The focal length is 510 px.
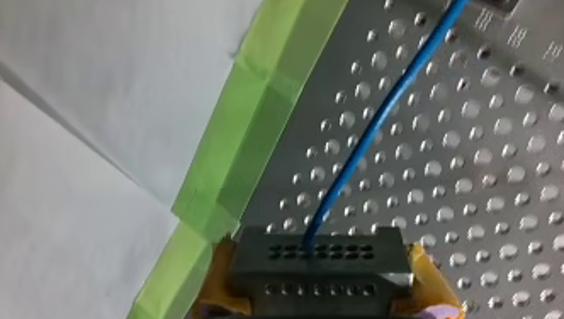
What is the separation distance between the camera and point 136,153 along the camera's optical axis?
0.381 m

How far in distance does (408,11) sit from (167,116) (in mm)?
177

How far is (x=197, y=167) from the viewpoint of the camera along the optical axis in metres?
0.359

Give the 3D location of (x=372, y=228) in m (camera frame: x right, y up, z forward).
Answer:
(0.056, -0.043, 0.313)

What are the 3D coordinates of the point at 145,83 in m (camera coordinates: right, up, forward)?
(-0.096, 0.053, 0.372)

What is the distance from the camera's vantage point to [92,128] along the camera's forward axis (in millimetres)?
398

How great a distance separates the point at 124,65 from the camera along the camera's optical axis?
0.379 metres

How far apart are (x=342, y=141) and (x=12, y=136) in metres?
0.283

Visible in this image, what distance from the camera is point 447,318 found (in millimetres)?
114

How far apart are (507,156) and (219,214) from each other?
18.9 cm

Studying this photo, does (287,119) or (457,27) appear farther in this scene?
(287,119)

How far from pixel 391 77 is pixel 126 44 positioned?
0.634 feet

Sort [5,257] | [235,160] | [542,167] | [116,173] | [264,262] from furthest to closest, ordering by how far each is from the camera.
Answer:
[5,257], [116,173], [235,160], [542,167], [264,262]

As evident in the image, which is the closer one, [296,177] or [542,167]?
[542,167]

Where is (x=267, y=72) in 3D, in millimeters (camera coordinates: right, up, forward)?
(-9, 56, 331)

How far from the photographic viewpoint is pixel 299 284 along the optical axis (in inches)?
4.68

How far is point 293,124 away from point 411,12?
9.7 cm

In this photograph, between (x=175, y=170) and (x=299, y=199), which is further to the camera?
(x=175, y=170)

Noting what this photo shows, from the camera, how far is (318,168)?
1.060ft

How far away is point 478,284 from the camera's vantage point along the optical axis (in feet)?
0.950

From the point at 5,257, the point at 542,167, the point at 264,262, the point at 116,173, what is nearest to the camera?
the point at 264,262

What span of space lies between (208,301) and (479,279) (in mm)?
220

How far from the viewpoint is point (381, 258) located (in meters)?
0.121
